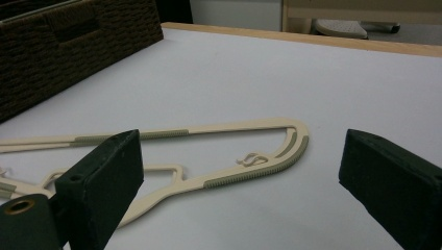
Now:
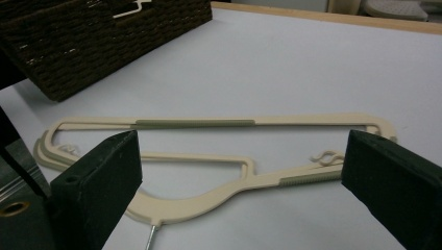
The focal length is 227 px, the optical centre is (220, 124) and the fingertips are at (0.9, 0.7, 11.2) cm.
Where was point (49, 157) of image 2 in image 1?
out of view
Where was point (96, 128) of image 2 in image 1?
[32, 149]
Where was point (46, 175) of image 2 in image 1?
out of view
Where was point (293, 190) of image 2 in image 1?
[217, 190]
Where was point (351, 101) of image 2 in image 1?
[277, 107]
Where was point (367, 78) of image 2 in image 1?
[292, 87]
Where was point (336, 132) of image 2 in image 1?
[260, 136]
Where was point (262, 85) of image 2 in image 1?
[200, 98]
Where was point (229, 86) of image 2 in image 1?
[171, 100]
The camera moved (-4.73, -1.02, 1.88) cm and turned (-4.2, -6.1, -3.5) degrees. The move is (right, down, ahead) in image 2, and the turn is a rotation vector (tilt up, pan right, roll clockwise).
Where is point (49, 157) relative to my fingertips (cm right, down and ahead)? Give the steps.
In image 1: out of view, so can't triangulate
Estimated depth: about 26.4 cm
Right of the camera: about -20.1 cm
Down from the camera: about 3.9 cm
From the fingertips = (right, down, depth) - fingertips = (-20.1, 3.9, 26.4) - (0.9, 0.7, 11.2) = (-21.0, 3.2, 15.2) cm
If I closed now, would that point be between the fingertips? no
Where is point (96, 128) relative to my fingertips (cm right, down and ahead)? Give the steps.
In image 1: (32, 149)
Lens distortion: small
Corrected for the turn = (32, 149) rotated by (4.2, 6.1, 3.5) degrees = (70, 121)
Shift in x = 70 - 96 = -26 px
Pixels from centre = 70 - 220 = -150 px
Depth = (focal length * move right - pixels from centre * move ahead) / shift = (227 * (-4.73) - (-150) * 1.88) / (-26) = (-1073.71 - (-282)) / (-26) = -791.71 / (-26) = 30.5 cm
Right of the camera: about -16.8 cm
Down from the camera: about 0.5 cm
From the fingertips = (right, down, depth) - fingertips = (-16.8, 0.5, 30.5) - (0.9, 0.7, 11.2) = (-17.7, -0.2, 19.3) cm
If I closed now, would that point be between the fingertips? no
